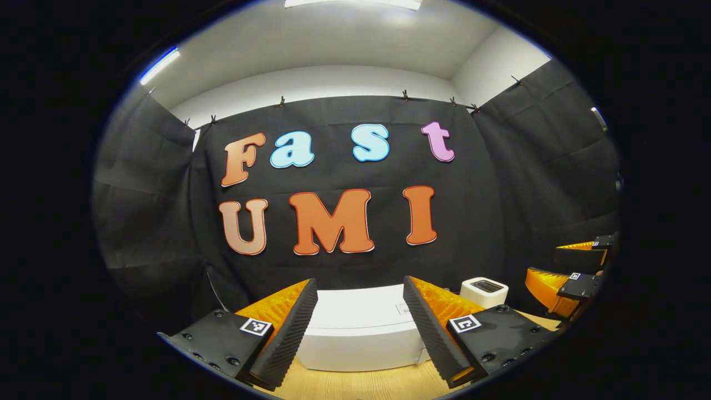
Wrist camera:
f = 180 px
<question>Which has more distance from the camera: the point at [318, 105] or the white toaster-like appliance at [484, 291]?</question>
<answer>The point at [318, 105] is more distant.</answer>
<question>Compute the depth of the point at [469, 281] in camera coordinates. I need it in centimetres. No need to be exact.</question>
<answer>About 52 centimeters.</answer>
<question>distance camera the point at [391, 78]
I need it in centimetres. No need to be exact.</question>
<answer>I'd estimate 107 centimeters.</answer>
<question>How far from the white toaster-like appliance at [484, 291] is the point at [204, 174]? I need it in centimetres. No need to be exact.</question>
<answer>145 centimeters</answer>
